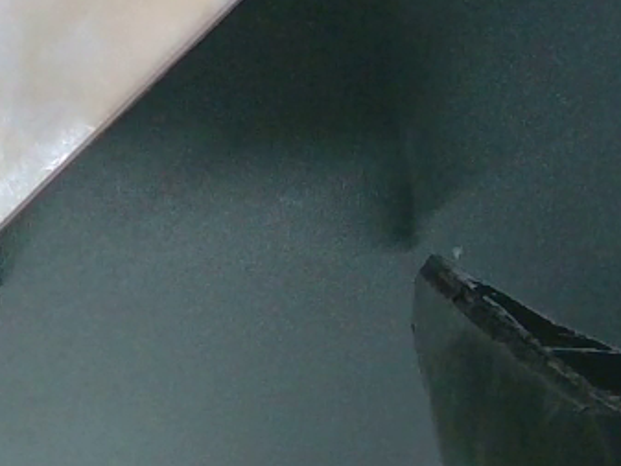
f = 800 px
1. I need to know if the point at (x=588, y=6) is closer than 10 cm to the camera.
No.
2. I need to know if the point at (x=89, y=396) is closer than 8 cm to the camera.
No.
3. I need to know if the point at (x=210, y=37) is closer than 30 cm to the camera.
Yes.
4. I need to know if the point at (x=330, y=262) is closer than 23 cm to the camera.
Yes.
